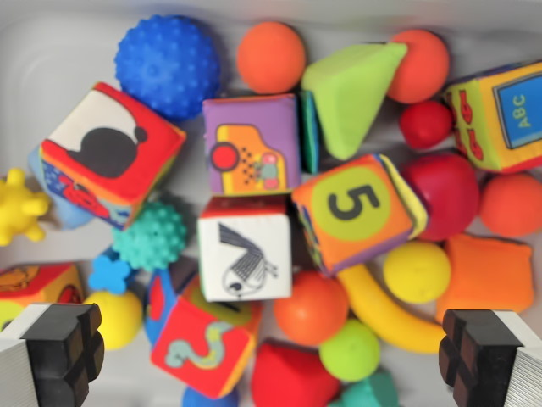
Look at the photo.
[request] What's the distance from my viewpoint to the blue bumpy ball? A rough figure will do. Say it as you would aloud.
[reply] Three hundred thirty-four millimetres
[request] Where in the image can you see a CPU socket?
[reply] Not in view
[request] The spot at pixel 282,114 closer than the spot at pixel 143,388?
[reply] Yes
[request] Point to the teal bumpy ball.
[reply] 152,235
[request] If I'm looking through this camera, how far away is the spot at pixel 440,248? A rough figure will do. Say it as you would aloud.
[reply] Four hundred twenty-two millimetres
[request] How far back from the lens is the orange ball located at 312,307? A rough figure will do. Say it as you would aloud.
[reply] Four hundred four millimetres
